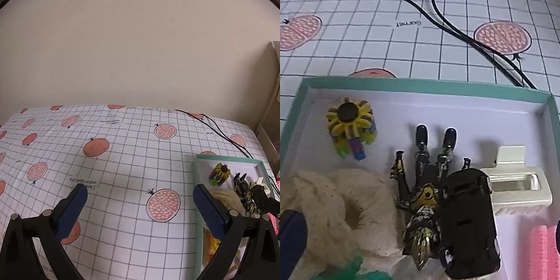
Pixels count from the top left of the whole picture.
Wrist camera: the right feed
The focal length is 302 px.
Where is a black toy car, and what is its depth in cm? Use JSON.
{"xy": [469, 228], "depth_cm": 17.2}
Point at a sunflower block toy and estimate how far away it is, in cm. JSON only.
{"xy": [350, 125], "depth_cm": 22.1}
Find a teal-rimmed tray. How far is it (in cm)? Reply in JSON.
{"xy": [552, 123], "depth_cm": 24.9}
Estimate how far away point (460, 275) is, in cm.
15.9
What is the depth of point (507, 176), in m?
0.214
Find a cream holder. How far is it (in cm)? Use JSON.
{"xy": [519, 184], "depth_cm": 21.1}
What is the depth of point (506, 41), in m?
0.338
